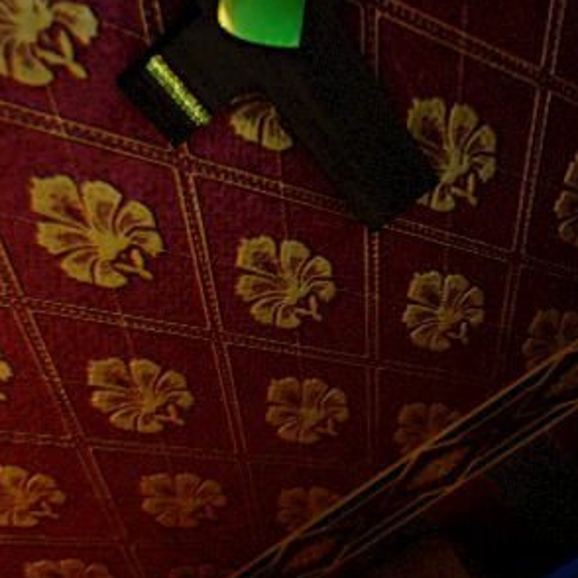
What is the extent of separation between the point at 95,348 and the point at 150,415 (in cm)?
22

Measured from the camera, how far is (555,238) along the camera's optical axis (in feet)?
4.38

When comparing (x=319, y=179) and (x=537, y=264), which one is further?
(x=537, y=264)

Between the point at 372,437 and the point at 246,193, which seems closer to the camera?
the point at 246,193

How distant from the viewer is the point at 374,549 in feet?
6.05

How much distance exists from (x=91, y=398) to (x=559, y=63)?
101cm

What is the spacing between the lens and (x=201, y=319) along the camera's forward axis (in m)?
1.15

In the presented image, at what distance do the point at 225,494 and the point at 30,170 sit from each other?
0.91 metres

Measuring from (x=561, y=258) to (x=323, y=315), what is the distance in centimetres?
52

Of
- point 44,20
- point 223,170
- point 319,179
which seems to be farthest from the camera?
point 319,179

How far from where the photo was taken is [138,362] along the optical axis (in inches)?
45.5

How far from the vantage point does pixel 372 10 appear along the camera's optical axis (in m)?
0.92

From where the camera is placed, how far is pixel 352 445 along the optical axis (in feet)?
5.00

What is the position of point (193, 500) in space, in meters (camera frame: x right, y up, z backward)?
(-0.23, -0.49, -1.45)

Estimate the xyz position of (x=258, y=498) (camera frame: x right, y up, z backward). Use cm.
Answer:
(-8, -50, -152)

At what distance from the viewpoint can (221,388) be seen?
49.9 inches

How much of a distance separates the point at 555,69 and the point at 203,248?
0.66 m

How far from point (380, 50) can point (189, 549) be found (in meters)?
1.23

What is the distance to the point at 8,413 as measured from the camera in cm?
112

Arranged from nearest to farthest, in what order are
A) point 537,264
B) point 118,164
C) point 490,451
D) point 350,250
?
1. point 118,164
2. point 350,250
3. point 537,264
4. point 490,451

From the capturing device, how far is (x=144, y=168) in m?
0.94

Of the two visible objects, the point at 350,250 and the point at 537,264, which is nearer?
the point at 350,250

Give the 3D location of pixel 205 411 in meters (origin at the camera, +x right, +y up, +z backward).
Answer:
(-0.18, -0.25, -1.29)
